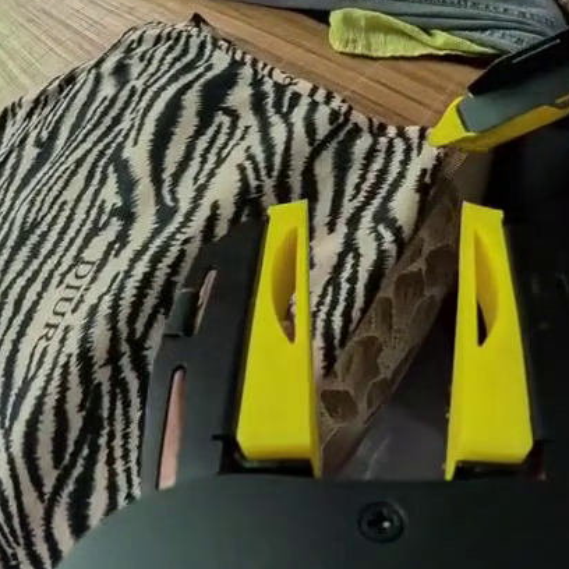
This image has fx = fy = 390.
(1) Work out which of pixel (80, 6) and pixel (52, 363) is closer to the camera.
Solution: pixel (52, 363)
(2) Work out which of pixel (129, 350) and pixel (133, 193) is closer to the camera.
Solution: pixel (129, 350)
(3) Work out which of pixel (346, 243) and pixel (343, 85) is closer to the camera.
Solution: pixel (346, 243)
